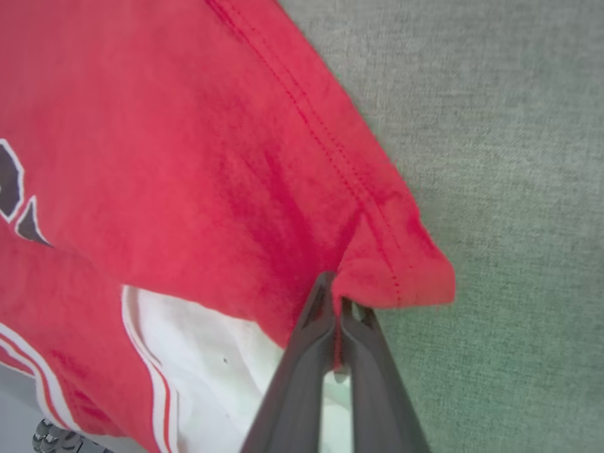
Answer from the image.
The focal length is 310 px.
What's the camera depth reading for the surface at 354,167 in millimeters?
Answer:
Relative to the camera, the surface at 354,167 sits at a depth of 109 millimetres.
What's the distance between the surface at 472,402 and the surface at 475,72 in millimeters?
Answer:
The estimated distance from the surface at 475,72 to the surface at 472,402 is 117 millimetres.
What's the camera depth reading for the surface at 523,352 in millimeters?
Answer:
The estimated depth of the surface at 523,352 from the camera is 99 millimetres.
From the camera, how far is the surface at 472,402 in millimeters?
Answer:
The photo places the surface at 472,402 at a depth of 107 millimetres.
